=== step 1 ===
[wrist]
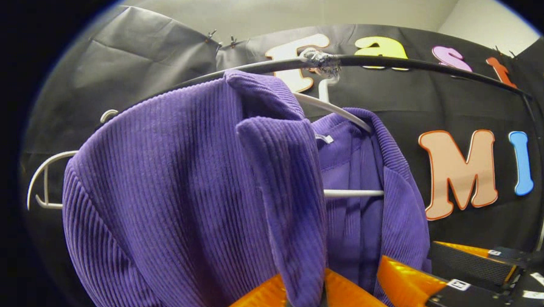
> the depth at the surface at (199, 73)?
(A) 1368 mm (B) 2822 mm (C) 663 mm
C
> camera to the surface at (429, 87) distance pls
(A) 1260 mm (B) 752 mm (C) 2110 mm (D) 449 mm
D
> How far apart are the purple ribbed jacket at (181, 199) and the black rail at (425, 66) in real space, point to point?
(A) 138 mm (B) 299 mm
B
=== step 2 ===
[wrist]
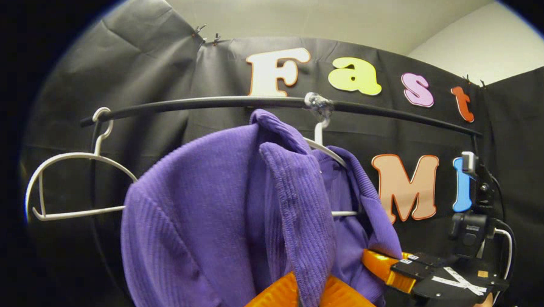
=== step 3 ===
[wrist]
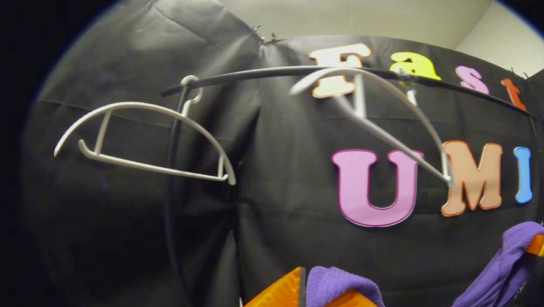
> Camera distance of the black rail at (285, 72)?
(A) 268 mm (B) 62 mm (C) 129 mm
A
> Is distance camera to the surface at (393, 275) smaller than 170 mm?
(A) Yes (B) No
B
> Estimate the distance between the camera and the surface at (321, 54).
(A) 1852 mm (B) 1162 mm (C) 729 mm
C
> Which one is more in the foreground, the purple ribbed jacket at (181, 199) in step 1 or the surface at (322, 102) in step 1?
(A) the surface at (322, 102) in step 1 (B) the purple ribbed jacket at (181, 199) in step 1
B
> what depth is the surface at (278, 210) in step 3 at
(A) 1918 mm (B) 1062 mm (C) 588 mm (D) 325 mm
C
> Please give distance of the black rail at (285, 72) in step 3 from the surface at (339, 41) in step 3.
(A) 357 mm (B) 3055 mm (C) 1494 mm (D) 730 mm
D
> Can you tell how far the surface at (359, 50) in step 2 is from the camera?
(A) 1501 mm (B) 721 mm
B
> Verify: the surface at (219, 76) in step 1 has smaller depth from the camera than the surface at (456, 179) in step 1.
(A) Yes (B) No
A
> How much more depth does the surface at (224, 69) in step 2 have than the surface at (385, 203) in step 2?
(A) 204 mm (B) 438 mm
A
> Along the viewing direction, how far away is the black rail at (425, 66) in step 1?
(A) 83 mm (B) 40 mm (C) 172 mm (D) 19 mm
C
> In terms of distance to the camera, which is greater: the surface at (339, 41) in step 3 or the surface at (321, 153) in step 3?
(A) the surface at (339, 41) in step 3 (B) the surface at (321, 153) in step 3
A
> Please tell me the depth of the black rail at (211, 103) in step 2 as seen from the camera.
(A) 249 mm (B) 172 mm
A
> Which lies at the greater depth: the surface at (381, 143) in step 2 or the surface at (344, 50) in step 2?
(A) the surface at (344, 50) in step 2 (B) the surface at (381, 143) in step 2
A
